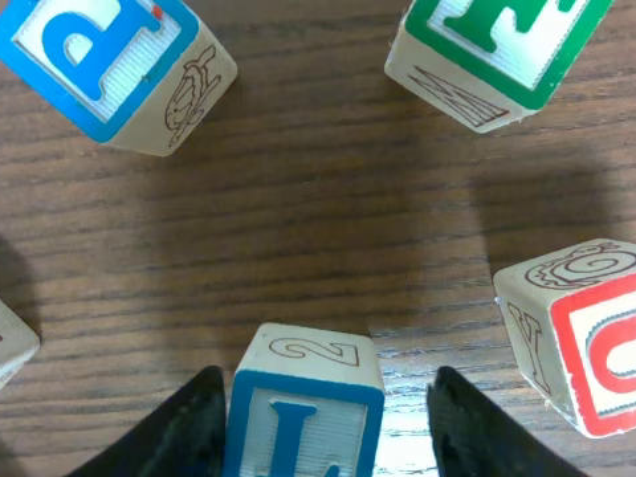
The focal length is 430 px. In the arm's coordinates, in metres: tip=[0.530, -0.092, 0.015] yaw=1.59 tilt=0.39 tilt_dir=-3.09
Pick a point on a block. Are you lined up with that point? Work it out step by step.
Block: at (607, 305)
Going straight down, the gripper lands at: (319, 390)
Gap right in the picture: about 0.054 m
Gap up in the picture: about 0.022 m
Picture right, in the arm's axes = (cos(yaw), sin(yaw)) = (cos(1.59), sin(1.59)) = (-0.019, 1.000)
Picture up, in the arm's axes = (-sin(yaw), cos(yaw)) = (-1.000, -0.019)
Move = gap right * picture right + gap up * picture up = 0.054 * (-0.019, 1.000) + 0.022 * (-1.000, -0.019) = (-0.023, 0.054) m
Target = tip + move = (0.530, -0.092) + (-0.023, 0.054) = (0.507, -0.038) m
Length of the move = sqrt((-0.023)^2 + 0.054^2) = 0.059 m
Lined up (within 0.02 m)? 0.059 >= 0.02, so no
